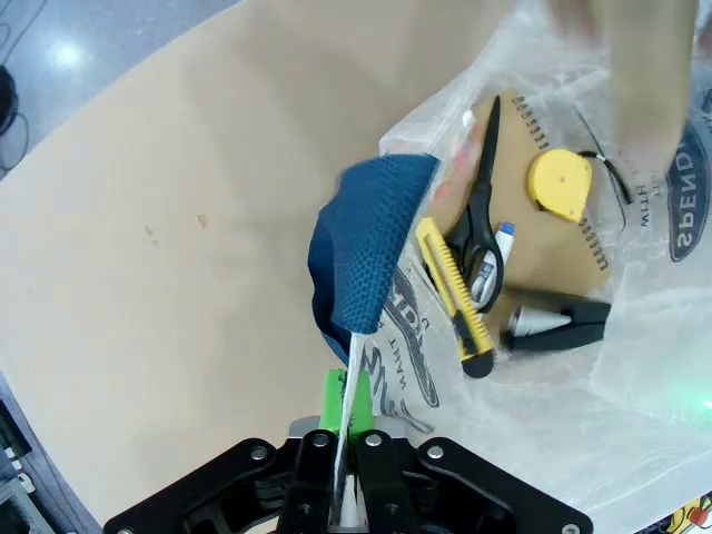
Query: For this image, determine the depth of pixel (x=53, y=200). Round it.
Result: 14 in, roughly.
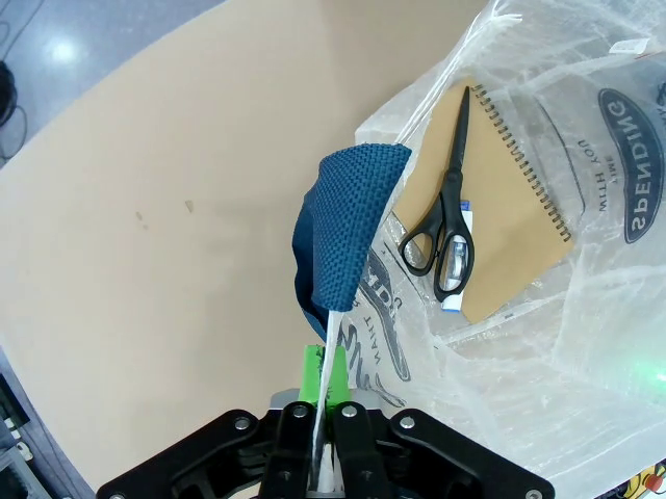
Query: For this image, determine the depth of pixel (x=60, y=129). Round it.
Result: 13 in, roughly.
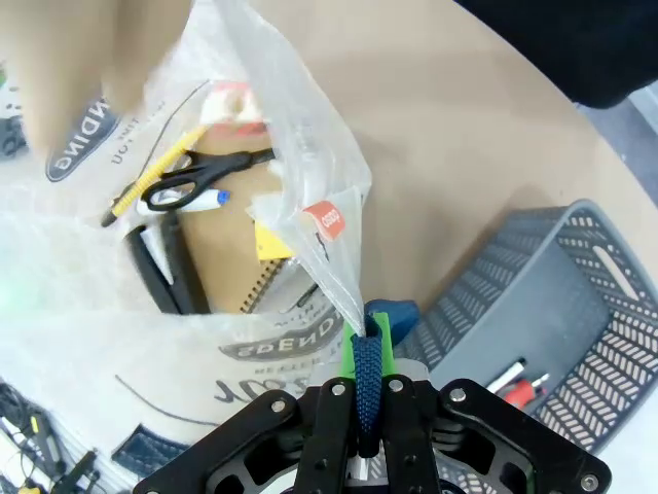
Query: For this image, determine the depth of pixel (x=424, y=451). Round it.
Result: 3 in, roughly.
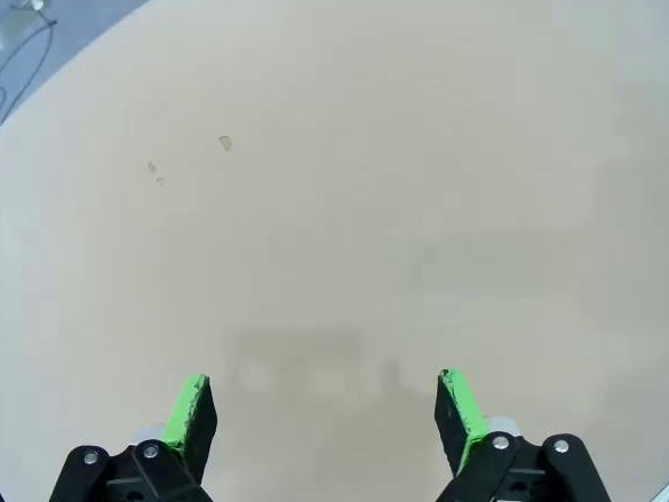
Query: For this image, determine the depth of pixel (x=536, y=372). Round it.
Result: 10 in, roughly.
